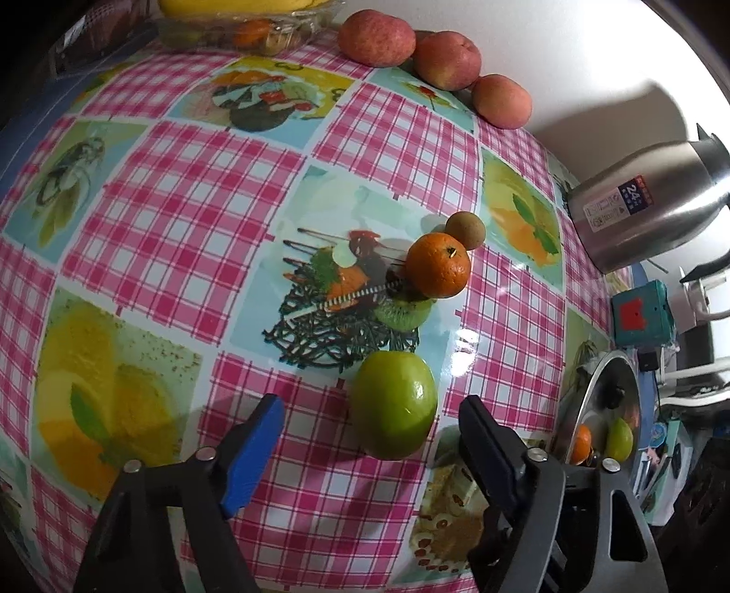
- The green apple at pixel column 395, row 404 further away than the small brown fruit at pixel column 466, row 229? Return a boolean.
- False
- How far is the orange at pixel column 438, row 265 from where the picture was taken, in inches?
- 5.3in from the camera.
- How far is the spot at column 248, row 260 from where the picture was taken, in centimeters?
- Looks like 13.0cm.
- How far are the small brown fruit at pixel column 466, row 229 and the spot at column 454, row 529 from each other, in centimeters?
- Around 19.3cm.
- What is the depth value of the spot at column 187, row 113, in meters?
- Close to 0.124m.
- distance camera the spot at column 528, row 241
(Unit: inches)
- Close to 8.2in.
